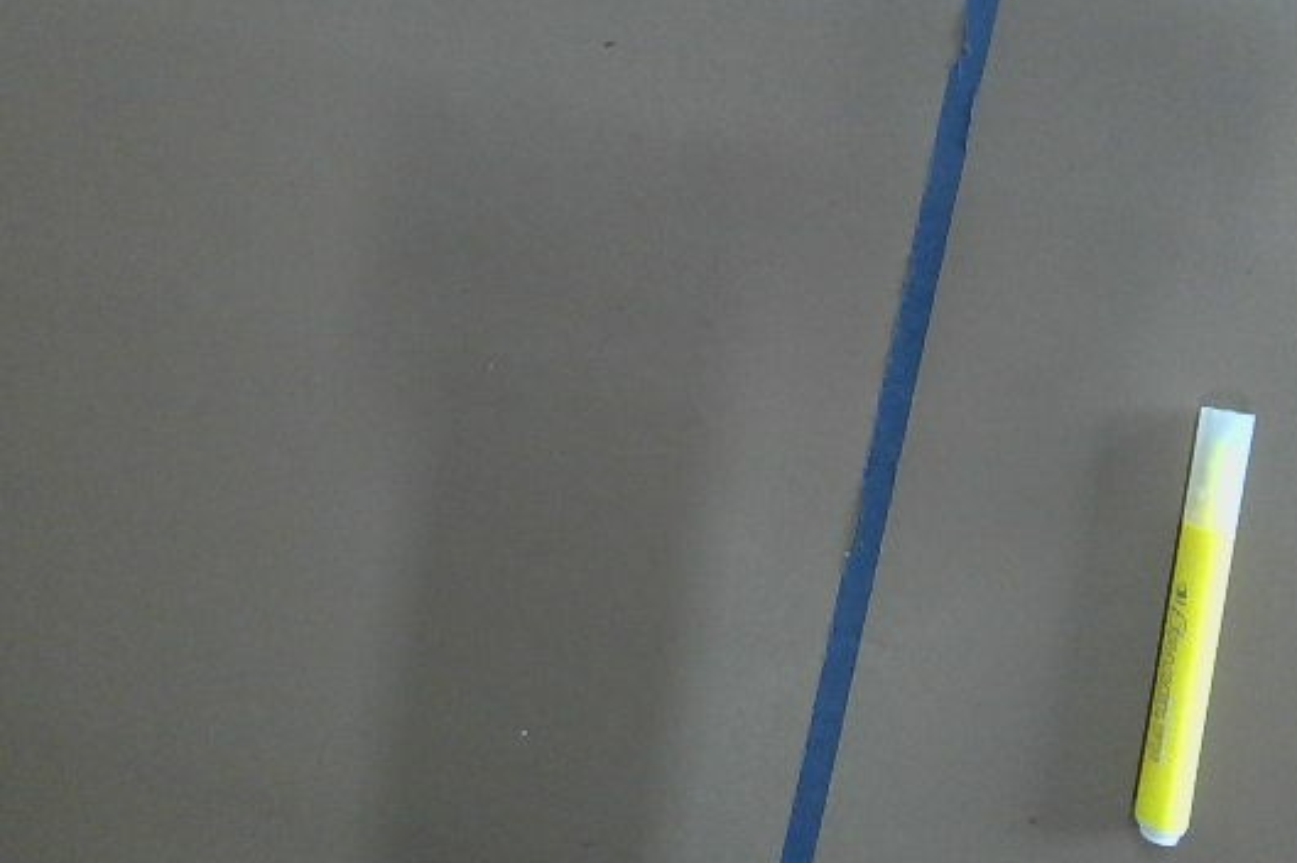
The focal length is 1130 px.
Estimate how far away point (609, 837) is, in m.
0.360
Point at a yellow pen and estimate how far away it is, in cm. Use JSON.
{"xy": [1195, 599], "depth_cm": 34.2}
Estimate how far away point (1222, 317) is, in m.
0.344
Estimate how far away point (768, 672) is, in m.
0.355
